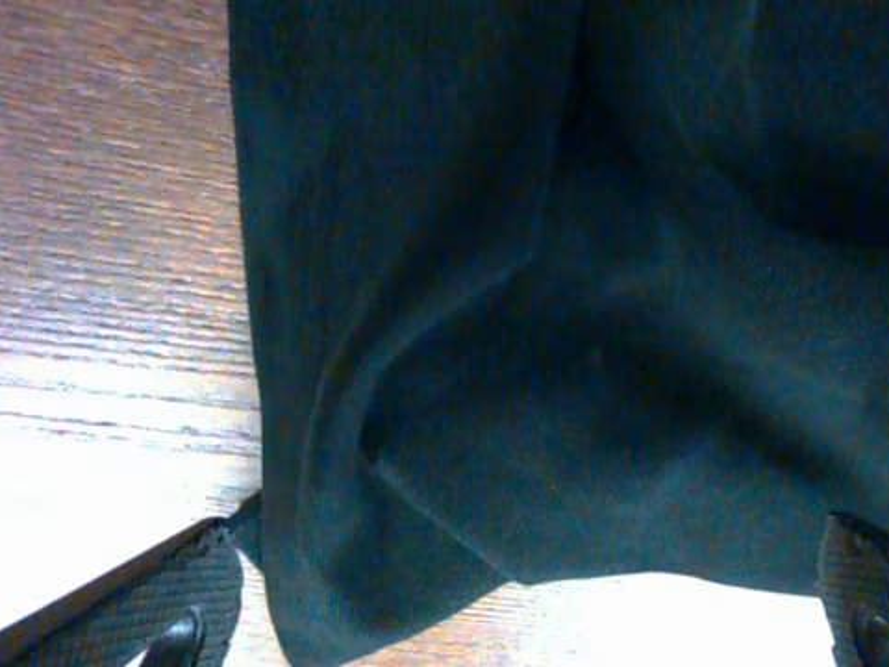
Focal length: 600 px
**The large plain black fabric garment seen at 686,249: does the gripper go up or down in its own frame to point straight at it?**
It's up.

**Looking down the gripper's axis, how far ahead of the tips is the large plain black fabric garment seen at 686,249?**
0.058 m ahead.

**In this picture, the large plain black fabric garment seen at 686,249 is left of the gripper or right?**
My answer: right.

